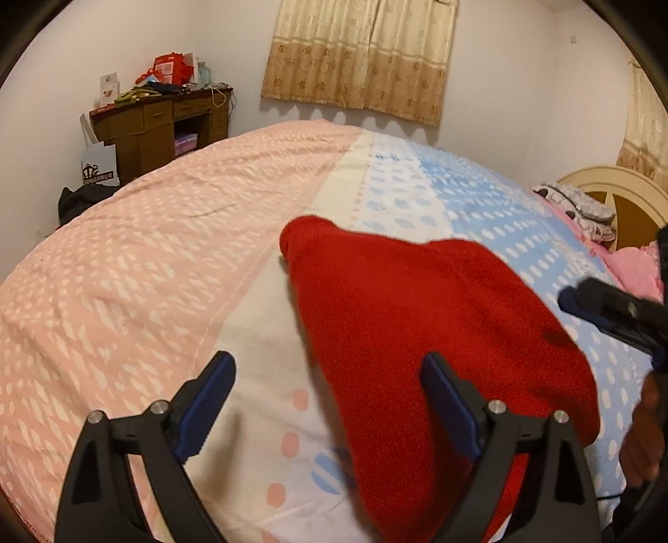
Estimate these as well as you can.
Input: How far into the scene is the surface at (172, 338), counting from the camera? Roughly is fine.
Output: 15 cm
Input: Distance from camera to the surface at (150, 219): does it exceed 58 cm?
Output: no
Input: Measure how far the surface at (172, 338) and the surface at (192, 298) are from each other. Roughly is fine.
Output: 4 cm
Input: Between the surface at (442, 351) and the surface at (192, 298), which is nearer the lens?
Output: the surface at (442, 351)
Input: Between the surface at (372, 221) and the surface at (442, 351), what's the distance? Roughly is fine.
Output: 24 cm
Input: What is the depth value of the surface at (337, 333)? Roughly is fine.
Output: 14 cm
